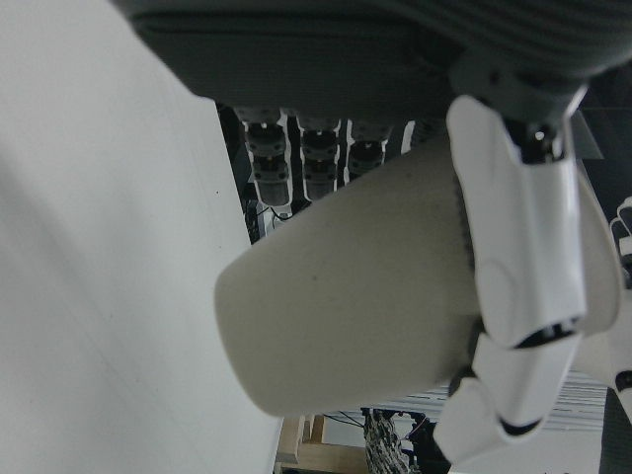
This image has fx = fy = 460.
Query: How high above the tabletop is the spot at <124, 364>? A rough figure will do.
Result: 0 millimeters.
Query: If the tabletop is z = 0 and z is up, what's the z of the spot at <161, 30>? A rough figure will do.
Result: 223 millimeters.
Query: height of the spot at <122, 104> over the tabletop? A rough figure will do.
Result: 0 millimeters.
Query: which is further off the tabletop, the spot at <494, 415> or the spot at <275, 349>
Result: The spot at <494, 415>.
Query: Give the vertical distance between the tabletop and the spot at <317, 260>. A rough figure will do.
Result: 245 millimeters.
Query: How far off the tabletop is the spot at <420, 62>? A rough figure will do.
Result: 267 millimeters.
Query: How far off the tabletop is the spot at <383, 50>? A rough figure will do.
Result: 261 millimeters.
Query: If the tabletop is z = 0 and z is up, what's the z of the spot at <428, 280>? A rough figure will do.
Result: 273 millimeters.
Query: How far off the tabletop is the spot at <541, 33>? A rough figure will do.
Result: 281 millimeters.
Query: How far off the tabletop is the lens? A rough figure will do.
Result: 262 millimeters.
